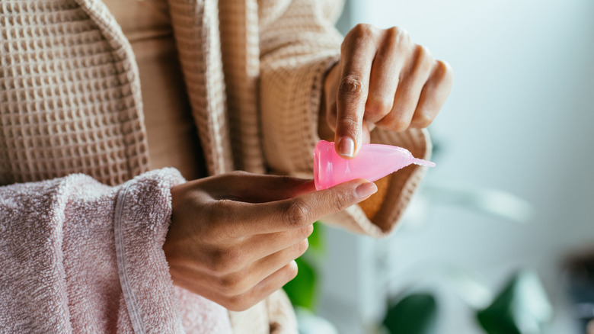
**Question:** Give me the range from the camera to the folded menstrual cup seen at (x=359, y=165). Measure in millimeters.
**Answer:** 371 millimeters

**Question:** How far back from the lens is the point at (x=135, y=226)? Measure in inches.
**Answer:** 14.7 inches

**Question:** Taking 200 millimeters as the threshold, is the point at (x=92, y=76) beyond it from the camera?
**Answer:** yep

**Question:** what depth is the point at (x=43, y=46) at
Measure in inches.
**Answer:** 16.3 inches

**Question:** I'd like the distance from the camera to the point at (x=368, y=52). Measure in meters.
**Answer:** 0.403 meters

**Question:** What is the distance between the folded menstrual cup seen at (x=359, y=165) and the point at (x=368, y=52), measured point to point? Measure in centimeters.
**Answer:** 7.6 centimeters

